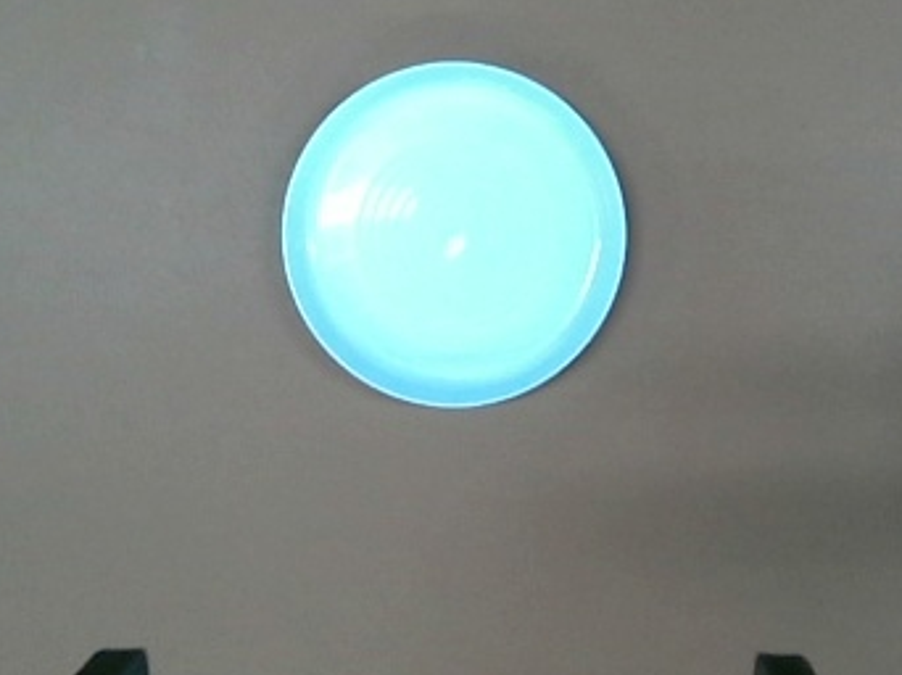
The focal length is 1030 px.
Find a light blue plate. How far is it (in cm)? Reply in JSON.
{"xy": [457, 201], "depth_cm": 55.9}
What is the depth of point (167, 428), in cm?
57.4
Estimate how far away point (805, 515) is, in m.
0.577
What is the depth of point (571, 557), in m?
0.578
